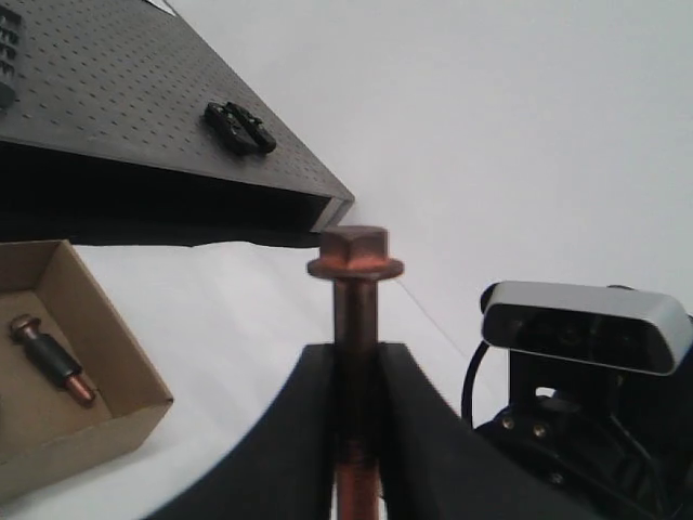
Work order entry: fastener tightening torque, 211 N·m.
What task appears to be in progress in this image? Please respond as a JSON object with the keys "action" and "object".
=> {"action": "gripping", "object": "copper-coloured bolt"}
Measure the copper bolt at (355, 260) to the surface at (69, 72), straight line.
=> 0.593 m.
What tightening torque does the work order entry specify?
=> The work order entry specifies a tightening torque of 211 N·m.
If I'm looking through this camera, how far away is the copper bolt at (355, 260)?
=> 0.103 m.
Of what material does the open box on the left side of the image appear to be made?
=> The open box appears to be made of brown cardboard.
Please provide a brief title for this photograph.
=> Gripper Holding a Copper-Coloured Bolt
